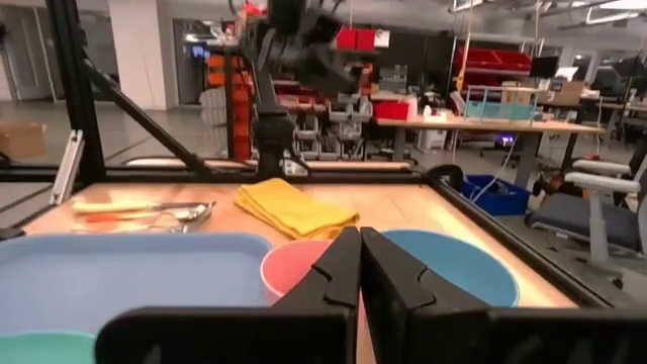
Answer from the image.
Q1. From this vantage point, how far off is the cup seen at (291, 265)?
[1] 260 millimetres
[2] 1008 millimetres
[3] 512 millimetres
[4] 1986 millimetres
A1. 1

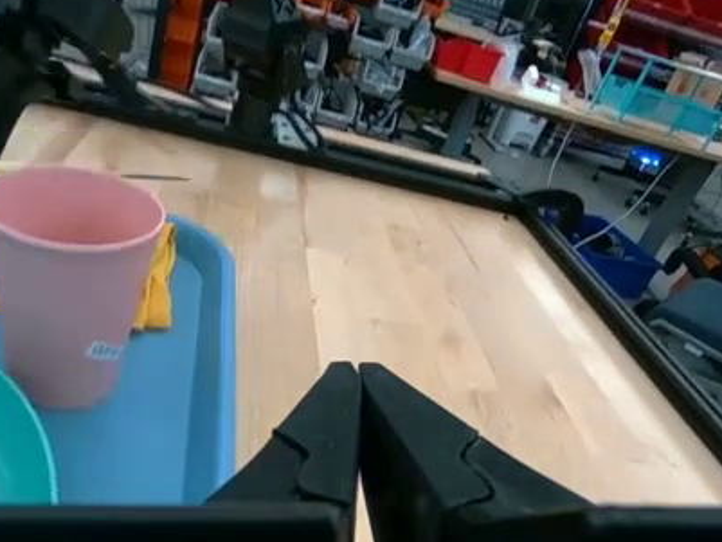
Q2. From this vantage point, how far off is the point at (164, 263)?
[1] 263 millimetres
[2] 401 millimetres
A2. 2

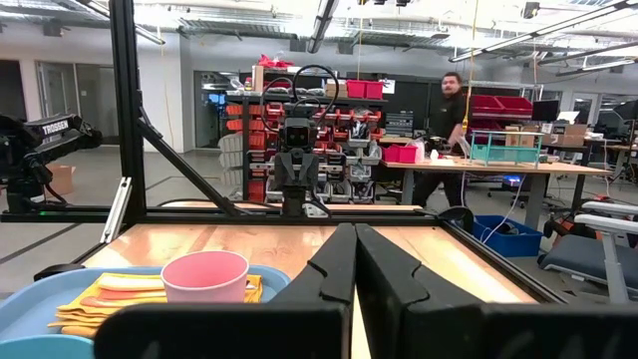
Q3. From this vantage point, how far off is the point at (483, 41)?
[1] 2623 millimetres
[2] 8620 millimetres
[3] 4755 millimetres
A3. 3

